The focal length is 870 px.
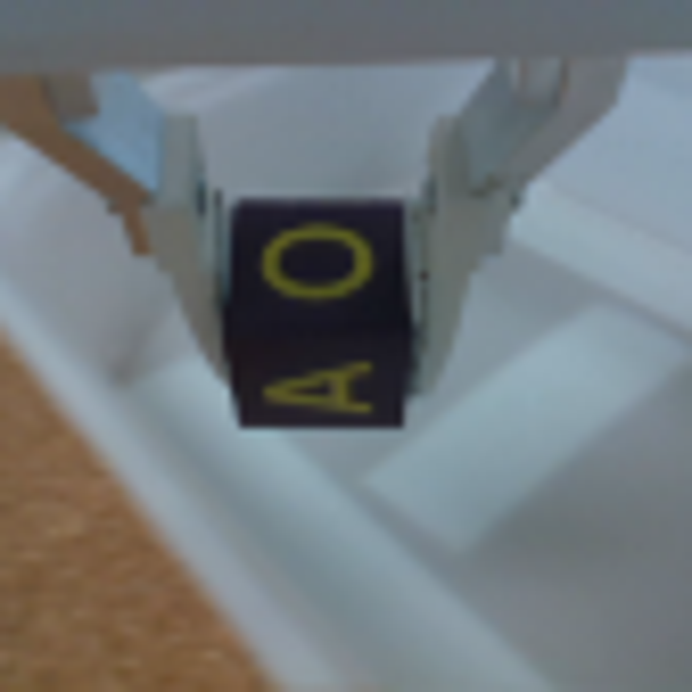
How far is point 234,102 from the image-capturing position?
0.391 meters

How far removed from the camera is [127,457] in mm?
259

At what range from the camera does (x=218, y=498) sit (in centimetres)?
32.7

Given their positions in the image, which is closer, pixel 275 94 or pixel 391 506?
pixel 391 506

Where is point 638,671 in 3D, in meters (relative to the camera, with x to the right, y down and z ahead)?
(0.087, 0.100, 0.269)

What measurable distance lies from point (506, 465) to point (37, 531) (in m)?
0.181

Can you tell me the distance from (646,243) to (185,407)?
0.223m

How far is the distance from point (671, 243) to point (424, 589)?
0.667 ft

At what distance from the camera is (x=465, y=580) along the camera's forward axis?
29.6cm

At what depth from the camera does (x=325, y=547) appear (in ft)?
1.014

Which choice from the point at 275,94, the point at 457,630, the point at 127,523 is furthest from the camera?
the point at 275,94

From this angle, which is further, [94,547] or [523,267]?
[523,267]

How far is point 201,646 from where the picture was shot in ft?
0.956

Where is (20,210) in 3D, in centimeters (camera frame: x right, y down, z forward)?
(-13.1, -5.4, 34.3)

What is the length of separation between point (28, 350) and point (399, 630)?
15.6cm

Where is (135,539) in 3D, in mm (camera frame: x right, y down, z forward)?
(-82, 72, 327)

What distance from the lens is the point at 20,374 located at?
15.60 inches

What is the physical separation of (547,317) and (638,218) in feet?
0.238

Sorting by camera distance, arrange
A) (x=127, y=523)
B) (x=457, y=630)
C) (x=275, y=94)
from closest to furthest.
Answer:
(x=457, y=630)
(x=127, y=523)
(x=275, y=94)

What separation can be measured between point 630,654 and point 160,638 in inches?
6.04

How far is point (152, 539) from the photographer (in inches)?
12.82

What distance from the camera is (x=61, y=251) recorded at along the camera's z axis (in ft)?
1.156

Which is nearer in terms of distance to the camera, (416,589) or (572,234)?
(416,589)
